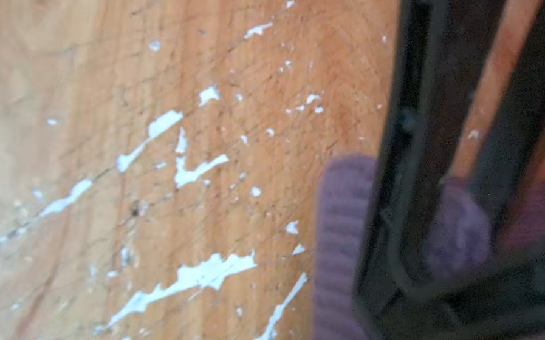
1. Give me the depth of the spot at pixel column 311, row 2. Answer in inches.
6.4
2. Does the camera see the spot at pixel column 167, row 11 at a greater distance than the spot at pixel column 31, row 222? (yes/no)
yes
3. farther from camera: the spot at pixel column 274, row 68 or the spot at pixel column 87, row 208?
spot at pixel column 274, row 68
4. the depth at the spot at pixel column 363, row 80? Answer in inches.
6.2
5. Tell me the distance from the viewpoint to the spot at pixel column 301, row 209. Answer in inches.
5.1
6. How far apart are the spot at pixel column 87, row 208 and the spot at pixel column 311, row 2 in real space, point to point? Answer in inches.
4.1
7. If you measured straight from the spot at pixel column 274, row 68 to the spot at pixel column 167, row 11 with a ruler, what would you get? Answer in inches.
1.4
